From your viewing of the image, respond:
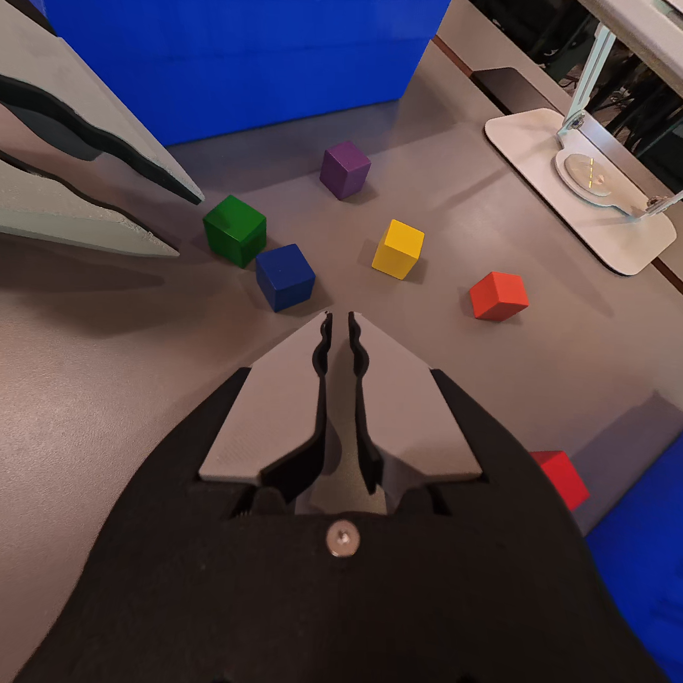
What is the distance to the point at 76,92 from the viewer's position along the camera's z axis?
4.14 inches

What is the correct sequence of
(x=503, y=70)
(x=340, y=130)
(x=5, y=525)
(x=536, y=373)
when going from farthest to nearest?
(x=503, y=70), (x=340, y=130), (x=536, y=373), (x=5, y=525)

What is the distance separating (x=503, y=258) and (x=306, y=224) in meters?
0.171

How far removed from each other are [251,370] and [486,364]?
0.169m

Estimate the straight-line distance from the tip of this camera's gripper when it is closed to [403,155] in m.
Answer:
0.204

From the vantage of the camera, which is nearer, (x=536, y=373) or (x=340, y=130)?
(x=536, y=373)

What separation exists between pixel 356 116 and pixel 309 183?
0.358ft

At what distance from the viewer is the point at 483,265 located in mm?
239

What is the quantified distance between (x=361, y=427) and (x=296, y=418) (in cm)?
1.8

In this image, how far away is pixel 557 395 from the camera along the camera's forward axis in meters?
0.206

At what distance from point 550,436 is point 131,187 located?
1.044 ft

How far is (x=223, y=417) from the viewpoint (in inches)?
3.05

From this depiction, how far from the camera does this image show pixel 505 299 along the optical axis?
0.636 ft

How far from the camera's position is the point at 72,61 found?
10.4 centimetres

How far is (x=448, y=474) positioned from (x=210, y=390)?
4.96 inches

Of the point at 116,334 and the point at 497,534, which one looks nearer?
the point at 497,534

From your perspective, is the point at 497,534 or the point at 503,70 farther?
the point at 503,70

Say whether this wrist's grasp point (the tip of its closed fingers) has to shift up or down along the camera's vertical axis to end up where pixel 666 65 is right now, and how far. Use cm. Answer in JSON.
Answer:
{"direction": "up", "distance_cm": 16.8}

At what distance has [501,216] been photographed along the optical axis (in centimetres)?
27.0

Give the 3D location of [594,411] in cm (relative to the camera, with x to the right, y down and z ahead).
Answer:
(18.5, 5.1, 20.9)

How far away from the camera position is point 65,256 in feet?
0.513

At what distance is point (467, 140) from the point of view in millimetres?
305

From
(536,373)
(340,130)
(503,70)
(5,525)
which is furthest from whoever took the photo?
(503,70)

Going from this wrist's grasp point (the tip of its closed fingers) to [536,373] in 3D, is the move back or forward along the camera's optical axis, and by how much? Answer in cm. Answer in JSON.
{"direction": "forward", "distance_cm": 5.7}

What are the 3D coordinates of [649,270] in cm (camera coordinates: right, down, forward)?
(32.1, -7.4, 29.9)

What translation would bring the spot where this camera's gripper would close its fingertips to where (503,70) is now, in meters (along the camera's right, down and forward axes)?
(0.223, -0.360, 0.242)

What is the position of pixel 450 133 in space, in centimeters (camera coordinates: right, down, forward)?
(11.4, -21.9, 30.2)
